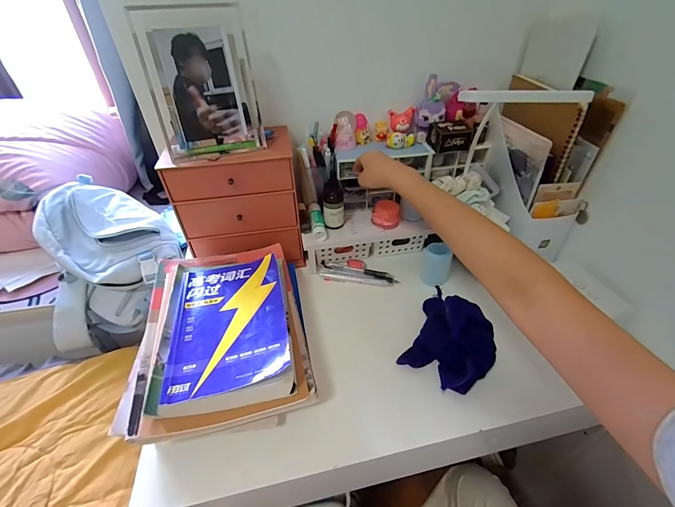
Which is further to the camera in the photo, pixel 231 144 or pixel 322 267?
pixel 322 267

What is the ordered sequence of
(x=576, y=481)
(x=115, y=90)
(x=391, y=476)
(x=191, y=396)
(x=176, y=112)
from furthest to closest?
(x=115, y=90)
(x=576, y=481)
(x=391, y=476)
(x=176, y=112)
(x=191, y=396)

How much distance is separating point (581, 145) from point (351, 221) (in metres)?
0.404

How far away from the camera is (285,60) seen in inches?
26.80

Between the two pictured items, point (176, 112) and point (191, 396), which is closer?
point (191, 396)

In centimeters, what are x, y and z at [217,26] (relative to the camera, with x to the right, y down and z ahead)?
(-16.8, -31.6, 44.4)

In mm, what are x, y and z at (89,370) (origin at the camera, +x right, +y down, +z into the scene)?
(-562, 264, 720)

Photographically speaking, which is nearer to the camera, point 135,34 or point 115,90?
point 135,34

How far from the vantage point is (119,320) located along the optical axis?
2.332 feet

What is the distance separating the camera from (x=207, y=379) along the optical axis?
1.205ft

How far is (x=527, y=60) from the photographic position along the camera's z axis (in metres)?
0.607

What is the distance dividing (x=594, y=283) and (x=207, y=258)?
0.653m

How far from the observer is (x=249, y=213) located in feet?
1.847

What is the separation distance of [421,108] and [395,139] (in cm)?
8.4

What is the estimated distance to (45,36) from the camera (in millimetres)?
1413

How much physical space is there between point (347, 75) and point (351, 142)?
0.161 meters

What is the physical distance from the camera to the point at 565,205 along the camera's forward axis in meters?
0.542

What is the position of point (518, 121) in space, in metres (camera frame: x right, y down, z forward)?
(0.331, -0.241, 0.583)

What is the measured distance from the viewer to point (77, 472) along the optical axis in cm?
58.0

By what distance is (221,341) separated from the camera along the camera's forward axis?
1.321 ft

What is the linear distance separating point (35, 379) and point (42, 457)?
188mm

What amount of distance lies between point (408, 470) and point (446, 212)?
1.578 feet

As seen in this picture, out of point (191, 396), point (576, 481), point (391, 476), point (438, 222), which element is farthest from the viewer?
point (576, 481)
